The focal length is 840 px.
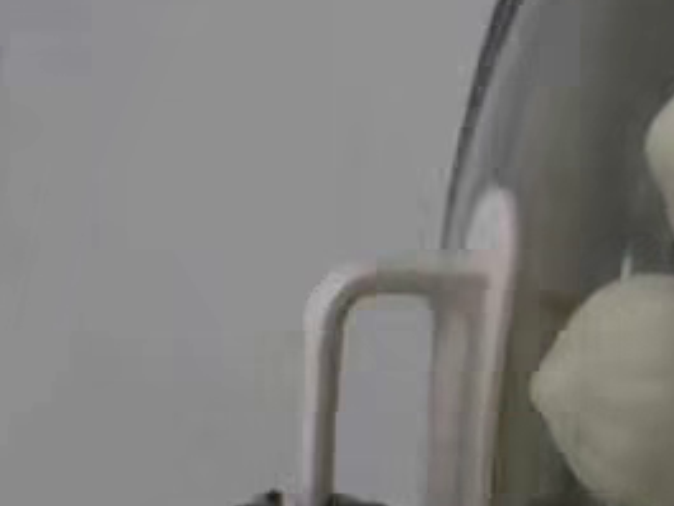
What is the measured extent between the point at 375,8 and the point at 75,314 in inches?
10.00

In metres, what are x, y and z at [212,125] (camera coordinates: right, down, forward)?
(-0.075, -0.075, 0.499)

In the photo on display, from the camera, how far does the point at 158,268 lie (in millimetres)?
499

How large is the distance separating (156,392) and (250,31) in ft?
0.732

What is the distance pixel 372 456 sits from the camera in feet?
1.705

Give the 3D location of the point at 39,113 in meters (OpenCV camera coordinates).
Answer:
(-0.175, -0.082, 0.484)

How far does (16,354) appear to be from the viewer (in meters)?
0.491

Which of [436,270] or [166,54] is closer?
[436,270]

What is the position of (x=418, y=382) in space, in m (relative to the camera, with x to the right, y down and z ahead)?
(0.049, 0.081, 0.522)

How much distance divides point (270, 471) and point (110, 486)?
101 millimetres

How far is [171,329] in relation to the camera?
503 mm

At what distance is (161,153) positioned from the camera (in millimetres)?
495

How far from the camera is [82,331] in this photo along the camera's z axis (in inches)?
19.49

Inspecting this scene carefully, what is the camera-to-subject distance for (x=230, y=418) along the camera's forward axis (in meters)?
0.509

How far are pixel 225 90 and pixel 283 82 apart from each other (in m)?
0.035

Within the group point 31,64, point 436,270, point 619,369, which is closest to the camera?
point 436,270

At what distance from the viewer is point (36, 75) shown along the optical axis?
0.483 meters

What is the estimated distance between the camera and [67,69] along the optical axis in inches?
19.10

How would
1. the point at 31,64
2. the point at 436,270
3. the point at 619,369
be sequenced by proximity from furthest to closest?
the point at 31,64
the point at 619,369
the point at 436,270

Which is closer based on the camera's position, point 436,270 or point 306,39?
point 436,270

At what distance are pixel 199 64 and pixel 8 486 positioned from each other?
0.283m

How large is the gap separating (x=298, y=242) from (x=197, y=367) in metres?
0.098

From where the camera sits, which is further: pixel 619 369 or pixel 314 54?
pixel 314 54
